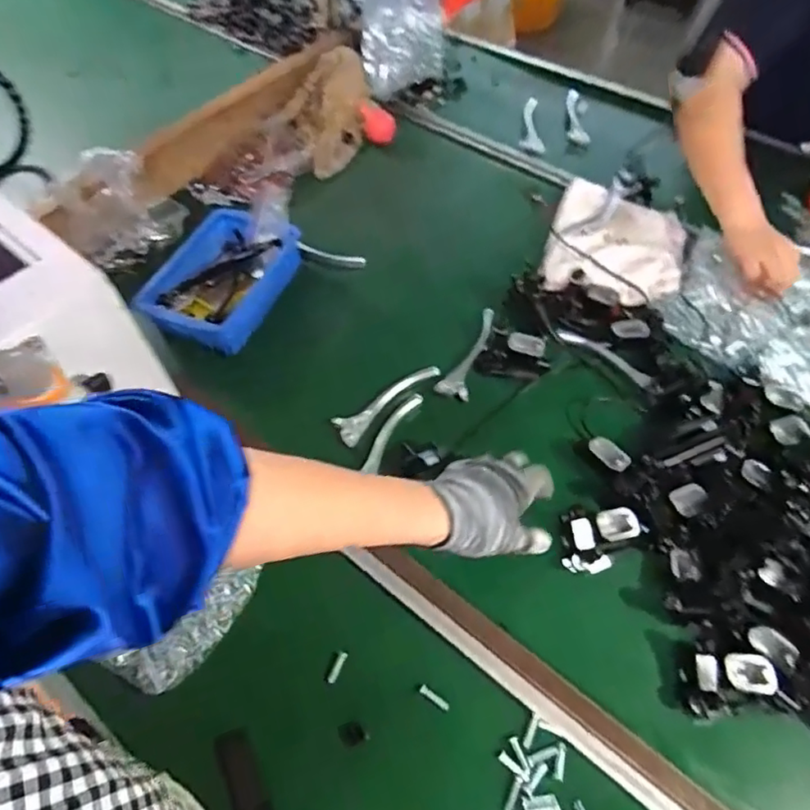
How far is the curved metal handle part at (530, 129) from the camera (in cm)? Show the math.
Endpoints: (529, 97), (539, 155)
Physical size ~ 9.9 cm
Apparent size = sqrt((539 - 529)**2 + (155 - 97)**2) = 59 px
Focal length ~ 560 px
Depth = focal length * physical size / apparent size = 560 * 9.9 / 59 = 94.0 cm
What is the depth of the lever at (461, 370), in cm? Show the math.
Endpoints: (487, 308), (456, 398)
Physical size ~ 12.1 cm
Apparent size = sqrt((487 - 456)**2 + (398 - 308)**2) = 95 px
Depth = focal length * physical size / apparent size = 560 * 12.1 / 95 = 71.3 cm
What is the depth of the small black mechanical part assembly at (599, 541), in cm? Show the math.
Endpoints: (560, 529), (647, 529)
Physical size ~ 8.6 cm
Apparent size = 647 - 560 = 87 px
Depth = focal length * physical size / apparent size = 560 * 8.6 / 87 = 55.4 cm
